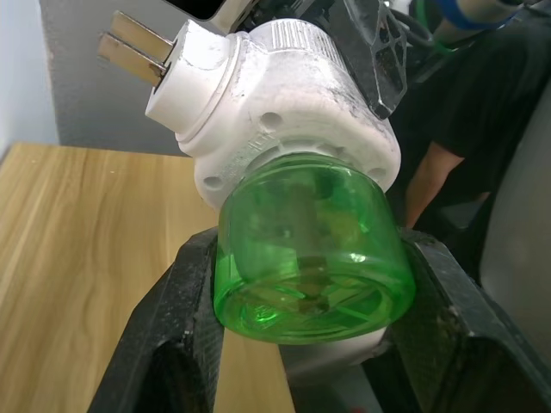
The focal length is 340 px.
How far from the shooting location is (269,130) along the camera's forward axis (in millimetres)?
82

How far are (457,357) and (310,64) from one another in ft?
0.234

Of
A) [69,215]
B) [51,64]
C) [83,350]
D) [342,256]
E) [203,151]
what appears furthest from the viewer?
[51,64]

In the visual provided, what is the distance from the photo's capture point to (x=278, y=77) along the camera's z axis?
0.082 meters

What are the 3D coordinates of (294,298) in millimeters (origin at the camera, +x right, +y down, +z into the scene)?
(4, 19, 69)

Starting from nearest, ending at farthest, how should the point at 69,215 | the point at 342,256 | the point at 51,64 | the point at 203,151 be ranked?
the point at 342,256 → the point at 203,151 → the point at 69,215 → the point at 51,64

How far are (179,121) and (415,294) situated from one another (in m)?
0.068

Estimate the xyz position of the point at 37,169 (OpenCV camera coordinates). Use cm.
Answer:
(-28.8, -4.3, 40.7)

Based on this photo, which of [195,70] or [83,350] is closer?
[195,70]

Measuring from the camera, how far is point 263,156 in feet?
0.282

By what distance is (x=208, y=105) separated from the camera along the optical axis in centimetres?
8.3

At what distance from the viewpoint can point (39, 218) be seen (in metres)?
0.351

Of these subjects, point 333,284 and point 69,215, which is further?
point 69,215

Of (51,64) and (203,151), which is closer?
(203,151)

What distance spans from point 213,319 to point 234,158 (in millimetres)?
40

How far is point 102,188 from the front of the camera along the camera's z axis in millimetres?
408

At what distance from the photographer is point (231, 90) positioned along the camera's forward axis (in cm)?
8.2

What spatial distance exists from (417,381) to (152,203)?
1.266 feet

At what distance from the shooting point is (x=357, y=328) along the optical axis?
0.077m

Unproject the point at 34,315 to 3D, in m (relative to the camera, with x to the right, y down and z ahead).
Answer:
(-0.198, 0.090, 0.275)

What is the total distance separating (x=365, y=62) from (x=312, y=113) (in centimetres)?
2.7

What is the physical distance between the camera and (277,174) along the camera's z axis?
73 millimetres

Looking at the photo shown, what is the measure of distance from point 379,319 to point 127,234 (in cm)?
34.2
